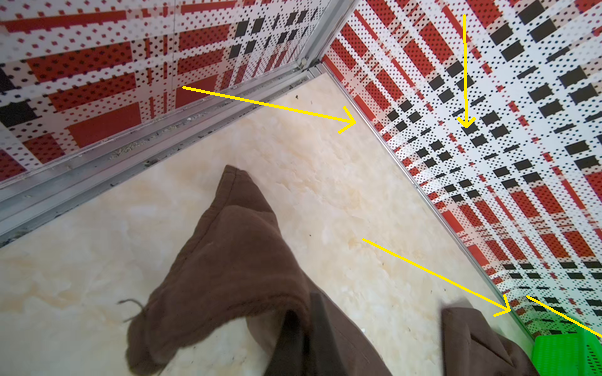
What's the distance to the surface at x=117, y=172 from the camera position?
Around 22.4 cm.
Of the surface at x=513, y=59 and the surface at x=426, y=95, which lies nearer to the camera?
The surface at x=513, y=59.
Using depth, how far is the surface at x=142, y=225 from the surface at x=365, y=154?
Around 37.7 cm.
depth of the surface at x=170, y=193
Around 22.8 cm.
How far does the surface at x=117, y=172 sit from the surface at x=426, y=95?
Around 52.0 cm.
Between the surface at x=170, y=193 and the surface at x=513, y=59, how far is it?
Around 52.9 cm.
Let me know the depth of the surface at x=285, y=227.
Around 28.6 cm.
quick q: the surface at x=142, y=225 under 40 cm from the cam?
Yep.
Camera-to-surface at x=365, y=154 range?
Around 43.5 cm.
